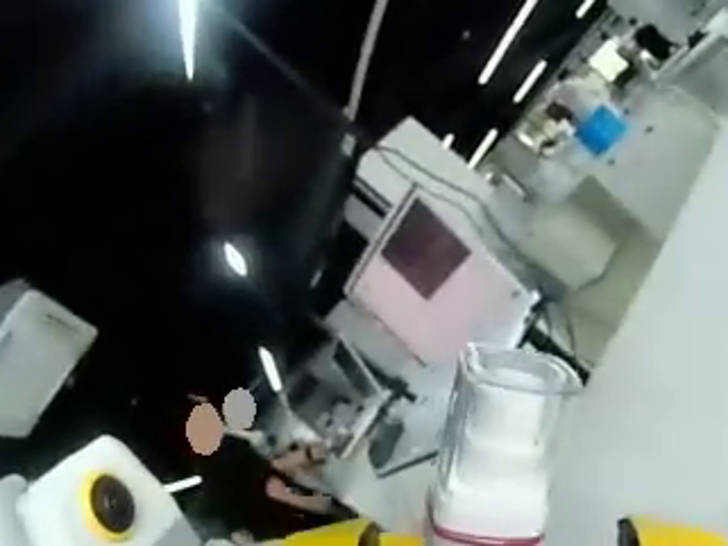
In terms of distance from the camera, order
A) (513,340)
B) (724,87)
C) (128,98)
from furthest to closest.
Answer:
1. (128,98)
2. (724,87)
3. (513,340)

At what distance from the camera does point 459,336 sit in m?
0.81

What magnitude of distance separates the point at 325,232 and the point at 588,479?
53.1cm

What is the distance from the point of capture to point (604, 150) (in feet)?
9.09

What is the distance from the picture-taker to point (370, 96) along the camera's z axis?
14.983 ft

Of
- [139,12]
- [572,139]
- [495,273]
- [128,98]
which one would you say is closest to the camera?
[495,273]

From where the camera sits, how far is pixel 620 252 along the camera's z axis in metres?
3.56

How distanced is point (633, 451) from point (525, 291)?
1.014 ft

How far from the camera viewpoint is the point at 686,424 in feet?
1.12

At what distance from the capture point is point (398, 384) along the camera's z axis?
1.59 meters

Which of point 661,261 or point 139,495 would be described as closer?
point 139,495

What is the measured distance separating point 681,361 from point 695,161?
236.9 cm

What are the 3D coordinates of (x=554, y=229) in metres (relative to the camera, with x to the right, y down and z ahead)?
(1.518, -0.367, 3.657)

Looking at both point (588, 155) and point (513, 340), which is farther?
point (588, 155)

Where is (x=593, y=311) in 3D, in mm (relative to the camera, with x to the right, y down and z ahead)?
(1646, 269, 3190)

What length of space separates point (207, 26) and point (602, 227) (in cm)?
361.2

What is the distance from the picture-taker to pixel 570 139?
3.06 metres

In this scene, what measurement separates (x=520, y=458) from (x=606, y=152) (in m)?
3.14

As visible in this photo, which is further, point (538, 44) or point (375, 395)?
point (538, 44)

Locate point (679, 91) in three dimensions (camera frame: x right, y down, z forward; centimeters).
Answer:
(131.3, -85.0, 167.3)

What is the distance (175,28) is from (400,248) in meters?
2.11

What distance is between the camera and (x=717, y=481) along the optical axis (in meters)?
0.25

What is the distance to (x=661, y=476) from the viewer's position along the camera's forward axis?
0.32m
